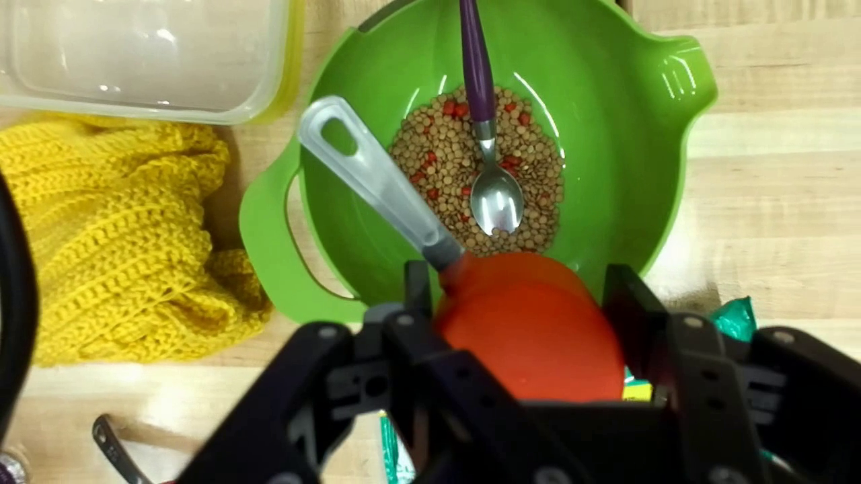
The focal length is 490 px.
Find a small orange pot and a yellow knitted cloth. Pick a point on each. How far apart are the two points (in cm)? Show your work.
Small orange pot: pixel (531, 336), depth ≈ 13.9 cm
Yellow knitted cloth: pixel (128, 249), depth ≈ 28.0 cm
Difference across the image ≈ 20.1 cm
Depth difference = 28.0 - 13.9 = 14.1 cm
Straight-line distance = √(difference across the image² + depth difference²) = √(20.1² + 14.1²) = 24.6 cm
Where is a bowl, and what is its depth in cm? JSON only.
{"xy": [619, 135], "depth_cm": 27.8}
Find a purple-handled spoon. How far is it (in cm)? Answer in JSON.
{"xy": [477, 67], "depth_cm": 25.2}
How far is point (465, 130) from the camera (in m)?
0.309
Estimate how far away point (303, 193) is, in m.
0.254
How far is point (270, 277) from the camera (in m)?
0.264
